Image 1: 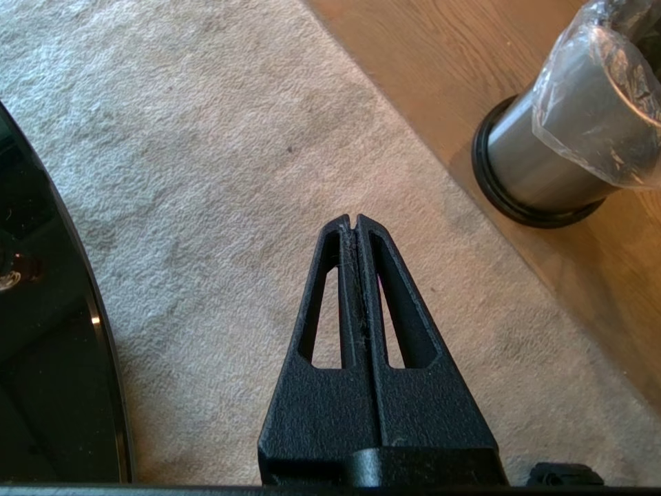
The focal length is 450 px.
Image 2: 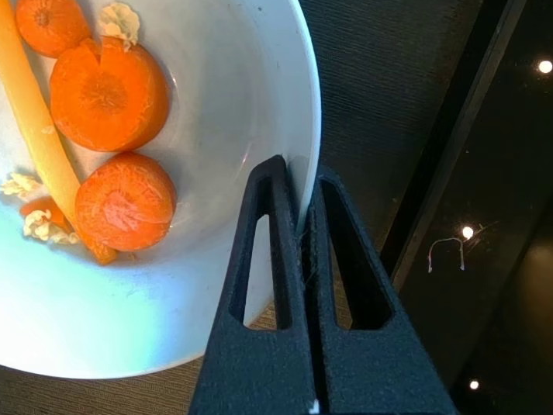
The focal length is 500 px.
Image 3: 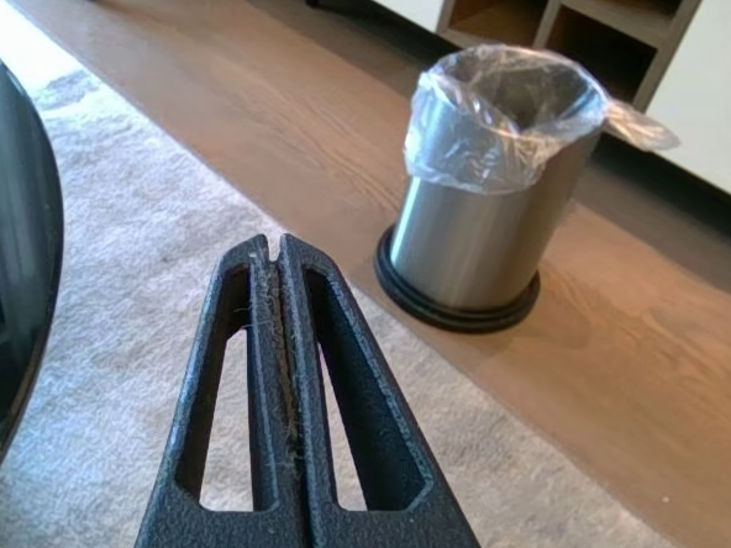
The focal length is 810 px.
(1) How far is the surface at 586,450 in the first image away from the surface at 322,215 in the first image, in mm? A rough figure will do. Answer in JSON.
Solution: {"value_mm": 527}
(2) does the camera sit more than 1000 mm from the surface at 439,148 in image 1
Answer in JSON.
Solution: {"value": false}
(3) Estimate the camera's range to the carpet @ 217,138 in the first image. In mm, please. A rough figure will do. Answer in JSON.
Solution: {"value_mm": 740}
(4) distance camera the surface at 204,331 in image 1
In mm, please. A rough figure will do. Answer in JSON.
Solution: {"value_mm": 677}
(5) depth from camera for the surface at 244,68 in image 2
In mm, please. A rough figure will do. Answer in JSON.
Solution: {"value_mm": 142}
